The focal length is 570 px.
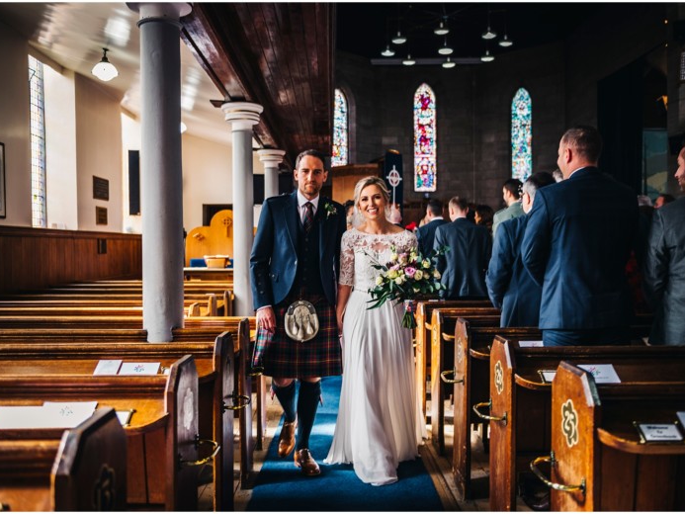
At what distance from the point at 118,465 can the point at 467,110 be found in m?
19.3

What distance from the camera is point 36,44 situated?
7742 mm

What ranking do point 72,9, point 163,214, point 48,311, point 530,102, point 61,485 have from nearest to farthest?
point 61,485 → point 163,214 → point 48,311 → point 72,9 → point 530,102

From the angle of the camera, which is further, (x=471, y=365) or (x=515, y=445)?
(x=471, y=365)

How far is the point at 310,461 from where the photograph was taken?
325 centimetres

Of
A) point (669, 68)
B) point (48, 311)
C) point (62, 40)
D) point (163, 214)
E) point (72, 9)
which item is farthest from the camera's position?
point (669, 68)

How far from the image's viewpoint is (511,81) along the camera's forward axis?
18.4 metres

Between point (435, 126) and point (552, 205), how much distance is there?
57.2 ft

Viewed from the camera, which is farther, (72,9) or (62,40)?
(62,40)

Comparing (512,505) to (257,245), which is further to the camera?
(257,245)

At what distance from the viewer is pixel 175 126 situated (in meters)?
3.85

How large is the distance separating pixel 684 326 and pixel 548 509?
1.07 metres

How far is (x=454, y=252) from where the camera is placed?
18.2ft

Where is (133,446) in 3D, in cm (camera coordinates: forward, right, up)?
(212, -77, -70)

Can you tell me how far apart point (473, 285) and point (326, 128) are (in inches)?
204

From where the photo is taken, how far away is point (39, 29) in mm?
7083

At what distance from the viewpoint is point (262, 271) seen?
3.24m

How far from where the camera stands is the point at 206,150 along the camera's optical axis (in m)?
15.1

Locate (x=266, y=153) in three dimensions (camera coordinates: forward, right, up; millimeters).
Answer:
(10882, -1451, 1968)

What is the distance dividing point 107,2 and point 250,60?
5.12 feet

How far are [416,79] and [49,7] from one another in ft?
47.8

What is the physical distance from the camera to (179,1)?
3.66 m

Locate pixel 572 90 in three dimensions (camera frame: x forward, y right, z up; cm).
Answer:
(1669, 673, 487)
